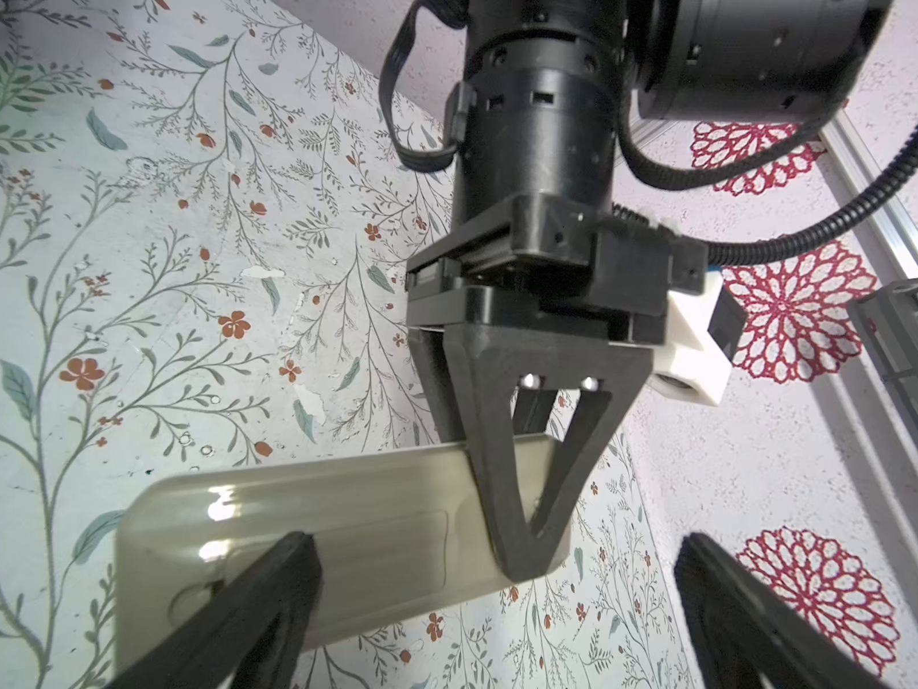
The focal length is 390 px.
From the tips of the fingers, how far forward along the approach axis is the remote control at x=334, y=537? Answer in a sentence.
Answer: The forward offset of the remote control at x=334, y=537 from the gripper's fingertips along the approach axis is 0.008 m.
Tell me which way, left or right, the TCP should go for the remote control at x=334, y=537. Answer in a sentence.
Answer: The remote control at x=334, y=537 is positioned to the gripper's left.
